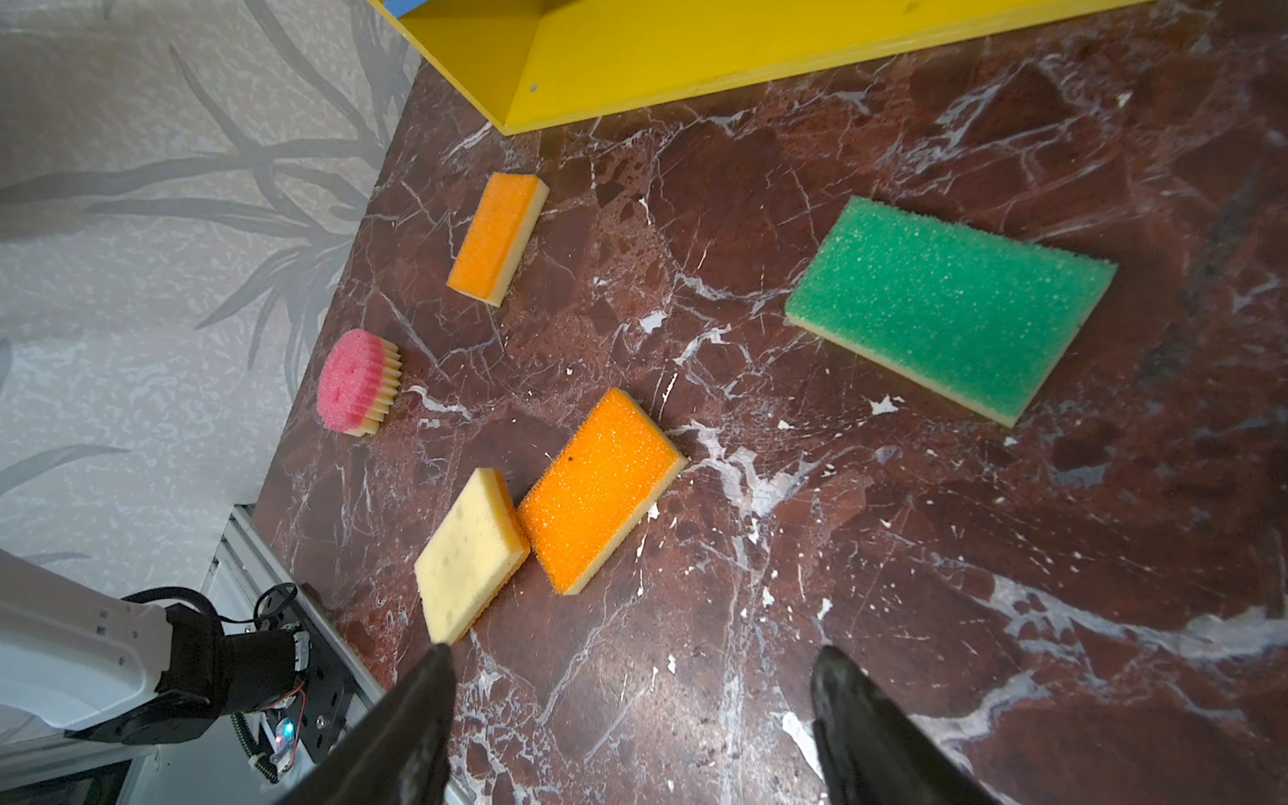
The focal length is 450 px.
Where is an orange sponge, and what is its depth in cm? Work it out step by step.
Location: (619, 462)
Edge pixels: (538, 558), (651, 422)
Size in pixels = √((651 - 538)² + (558 - 422)²) = 177 px
Actual size ≈ 11.5 cm
Distance from the camera = focal length × actual size / size in pixels = 450 × 11.5 / 177 = 29.2 cm
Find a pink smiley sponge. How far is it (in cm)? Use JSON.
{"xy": [364, 367], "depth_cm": 46.7}
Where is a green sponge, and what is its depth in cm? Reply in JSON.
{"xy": [950, 303], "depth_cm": 21.0}
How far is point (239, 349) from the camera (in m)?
0.623
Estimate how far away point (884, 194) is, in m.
0.259
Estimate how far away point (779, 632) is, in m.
0.234
